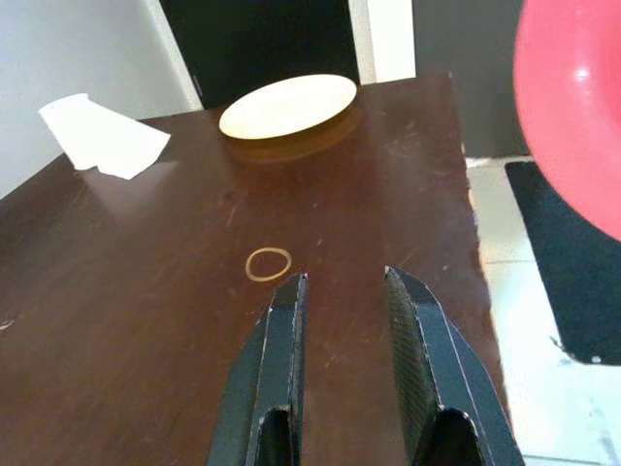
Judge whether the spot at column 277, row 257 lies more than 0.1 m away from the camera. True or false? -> True
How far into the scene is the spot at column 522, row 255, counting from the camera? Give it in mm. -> 1067 mm from the camera.
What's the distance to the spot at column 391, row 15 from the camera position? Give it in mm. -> Depth: 1215 mm.
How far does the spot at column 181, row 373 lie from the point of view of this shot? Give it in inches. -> About 10.8 in from the camera.
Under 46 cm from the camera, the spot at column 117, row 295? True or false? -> True
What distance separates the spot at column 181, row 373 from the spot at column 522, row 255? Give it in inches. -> Around 40.4 in, point to point.
